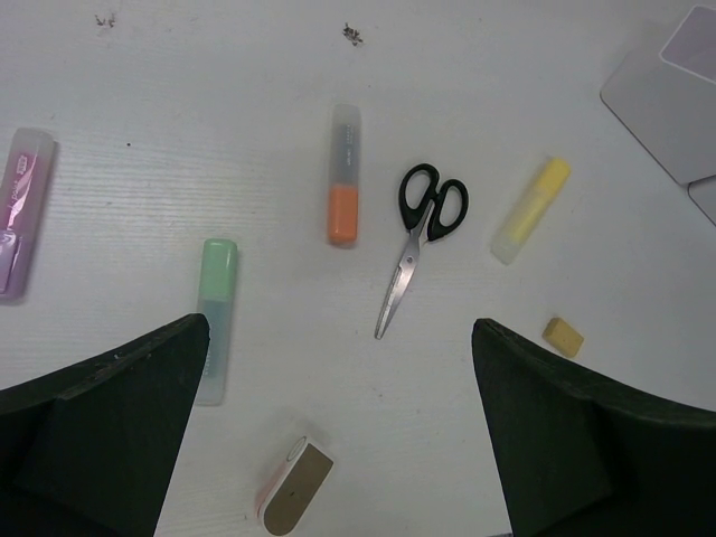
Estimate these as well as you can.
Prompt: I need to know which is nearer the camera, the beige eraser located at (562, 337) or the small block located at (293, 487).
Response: Comparing the beige eraser located at (562, 337) with the small block located at (293, 487), the nearer to the camera is the small block.

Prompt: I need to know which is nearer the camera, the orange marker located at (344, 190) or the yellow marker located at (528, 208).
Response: Comparing the orange marker located at (344, 190) with the yellow marker located at (528, 208), the nearer to the camera is the orange marker.

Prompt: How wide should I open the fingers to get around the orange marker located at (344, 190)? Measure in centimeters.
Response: The physical width of the orange marker located at (344, 190) comes out to 2.4cm.

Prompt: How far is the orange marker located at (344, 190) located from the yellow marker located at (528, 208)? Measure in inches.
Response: As the crow flies, the orange marker located at (344, 190) to the yellow marker located at (528, 208) is 7.0in.

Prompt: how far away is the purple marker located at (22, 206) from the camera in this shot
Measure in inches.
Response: The purple marker located at (22, 206) appears at a camera distance of 11.3in.

